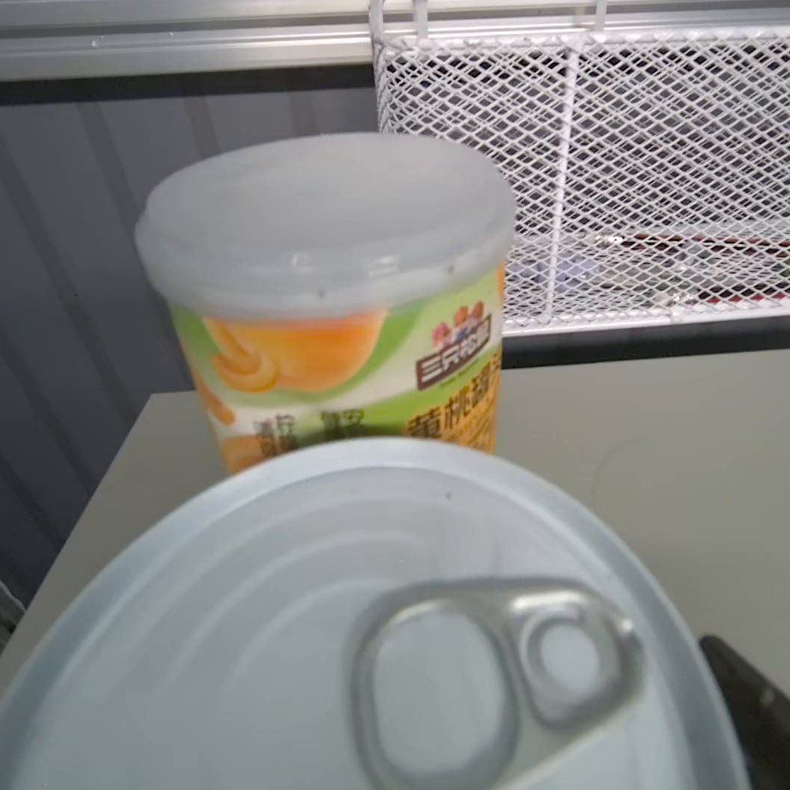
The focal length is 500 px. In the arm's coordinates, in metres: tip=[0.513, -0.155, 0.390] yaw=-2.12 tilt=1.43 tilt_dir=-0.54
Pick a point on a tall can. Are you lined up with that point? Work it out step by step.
Tall can: pixel (324, 251)
Spot straight below the gripper: (433, 671)
Offset right in the image ~ -0.015 m
Offset up in the image ~ 0.031 m
Image right, in the arm's axes = (cos(yaw), sin(yaw)) = (cos(-2.12), sin(-2.12)) = (-0.522, -0.853)
Image up, in the arm's axes = (-sin(yaw), cos(yaw)) = (0.853, -0.522)
Move = offset right * image right + offset up * image up = -0.015 * (-0.522, -0.853) + 0.031 * (0.853, -0.522) = (0.034, -0.003) m
New position = tip + move = (0.513, -0.155) + (0.034, -0.003) = (0.547, -0.158) m
Distance to move = sqrt(0.034**2 + (-0.003)**2) = 0.034 m
Lined up (within 0.02 m)? 0.034 >= 0.02, so no
